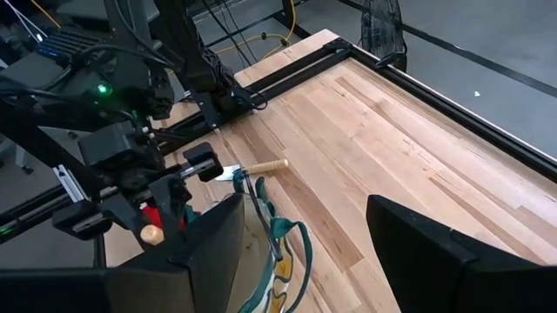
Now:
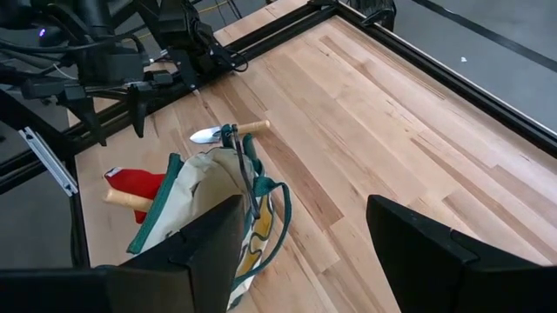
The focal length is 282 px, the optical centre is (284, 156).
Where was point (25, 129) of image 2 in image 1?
[59, 166]
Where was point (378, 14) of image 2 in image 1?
[391, 56]
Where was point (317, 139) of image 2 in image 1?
[334, 178]
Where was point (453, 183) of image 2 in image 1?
[476, 225]
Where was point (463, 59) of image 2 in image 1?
[476, 93]
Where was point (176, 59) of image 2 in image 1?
[198, 100]
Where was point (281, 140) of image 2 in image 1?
[299, 178]
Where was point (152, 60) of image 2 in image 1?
[176, 100]
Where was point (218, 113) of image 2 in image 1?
[237, 151]
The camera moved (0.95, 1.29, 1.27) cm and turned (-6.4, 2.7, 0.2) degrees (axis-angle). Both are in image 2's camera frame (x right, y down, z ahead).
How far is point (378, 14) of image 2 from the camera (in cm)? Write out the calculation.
In image 1: (391, 56)
Lens distortion: small
Corrected for the turn = (391, 56) rotated by (6.4, -2.7, -0.2) degrees = (380, 21)
Shift in y = 21 - 14 = 7 px, too small to triangulate
Estimated depth ≈ 64.6 cm
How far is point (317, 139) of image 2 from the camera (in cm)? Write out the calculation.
In image 1: (334, 178)
Lens distortion: small
Corrected for the turn = (334, 178) rotated by (6.4, -2.7, -0.2) degrees = (320, 146)
Shift in y = 146 - 139 = 7 px, too small to triangulate
Estimated depth ≈ 53.4 cm
